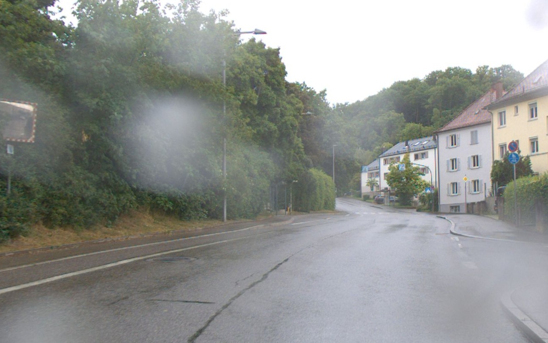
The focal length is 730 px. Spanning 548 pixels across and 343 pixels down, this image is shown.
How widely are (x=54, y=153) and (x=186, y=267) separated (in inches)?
305

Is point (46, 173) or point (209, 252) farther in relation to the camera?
point (46, 173)

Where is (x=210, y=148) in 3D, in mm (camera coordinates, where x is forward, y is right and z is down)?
(29822, -2529, -885)

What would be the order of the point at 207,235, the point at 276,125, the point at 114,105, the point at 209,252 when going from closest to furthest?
the point at 209,252 < the point at 114,105 < the point at 207,235 < the point at 276,125

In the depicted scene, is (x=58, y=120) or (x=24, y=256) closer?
(x=24, y=256)

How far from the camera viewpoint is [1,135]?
54.2 feet

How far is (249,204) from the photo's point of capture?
36.3m

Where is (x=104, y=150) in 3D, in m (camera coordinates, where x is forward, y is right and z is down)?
(21.94, -4.95, -0.59)

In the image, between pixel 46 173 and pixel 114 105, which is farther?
pixel 114 105

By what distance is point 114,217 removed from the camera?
2343 cm

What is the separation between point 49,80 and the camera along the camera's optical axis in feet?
68.6

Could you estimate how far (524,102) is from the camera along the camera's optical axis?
59480mm

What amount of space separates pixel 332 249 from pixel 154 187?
10.9 meters

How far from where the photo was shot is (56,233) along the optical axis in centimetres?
1968

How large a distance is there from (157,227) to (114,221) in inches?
99.3

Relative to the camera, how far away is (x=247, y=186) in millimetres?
33505

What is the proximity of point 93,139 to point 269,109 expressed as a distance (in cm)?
2248

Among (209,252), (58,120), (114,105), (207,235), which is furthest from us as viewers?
(207,235)

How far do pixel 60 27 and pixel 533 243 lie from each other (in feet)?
50.0

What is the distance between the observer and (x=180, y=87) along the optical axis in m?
26.9

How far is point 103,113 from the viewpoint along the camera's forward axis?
21597 millimetres

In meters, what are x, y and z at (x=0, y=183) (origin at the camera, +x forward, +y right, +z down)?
(16.87, -6.04, 0.25)

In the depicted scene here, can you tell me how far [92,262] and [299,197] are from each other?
2000 inches
